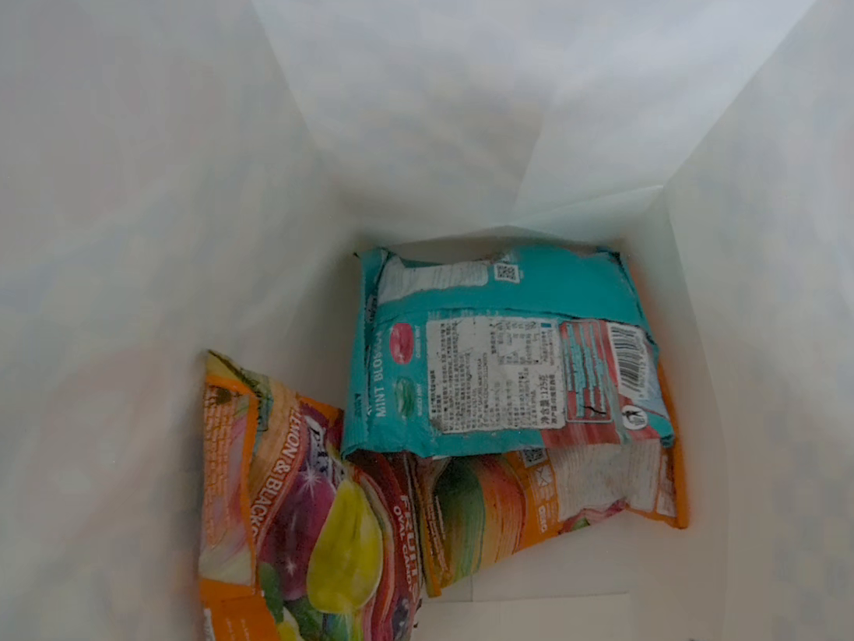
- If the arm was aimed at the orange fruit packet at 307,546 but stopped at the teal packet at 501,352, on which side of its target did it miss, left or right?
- Right.
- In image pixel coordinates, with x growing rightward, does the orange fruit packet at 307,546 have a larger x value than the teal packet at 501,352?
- No.
